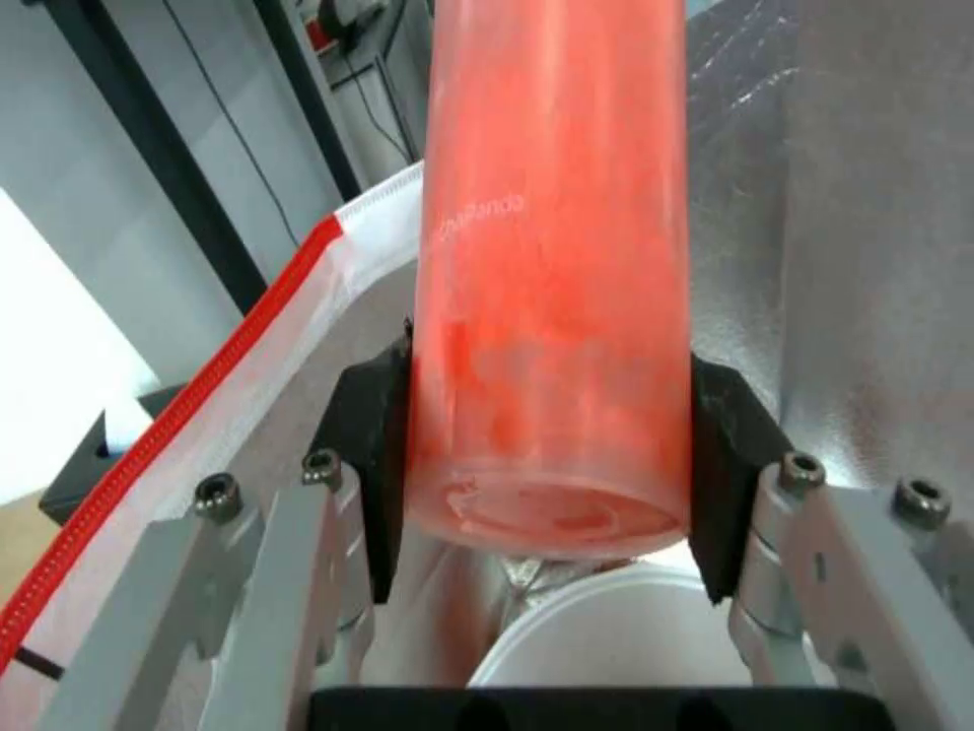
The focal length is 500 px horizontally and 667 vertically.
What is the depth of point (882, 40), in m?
0.162
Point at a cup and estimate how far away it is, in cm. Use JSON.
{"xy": [554, 295], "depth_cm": 8.9}
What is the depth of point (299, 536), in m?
0.068
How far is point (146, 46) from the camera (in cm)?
80.0
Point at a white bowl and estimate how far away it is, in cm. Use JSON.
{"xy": [609, 628], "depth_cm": 28.5}
